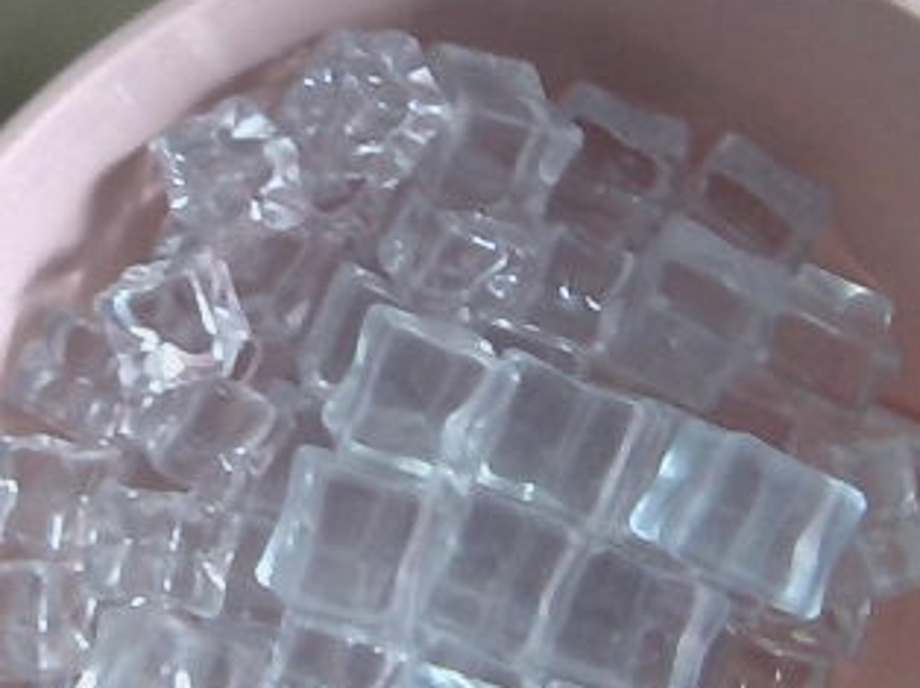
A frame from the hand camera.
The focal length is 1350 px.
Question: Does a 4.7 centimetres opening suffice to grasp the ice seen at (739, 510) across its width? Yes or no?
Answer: yes

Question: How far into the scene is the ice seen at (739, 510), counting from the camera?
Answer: Around 200 millimetres.

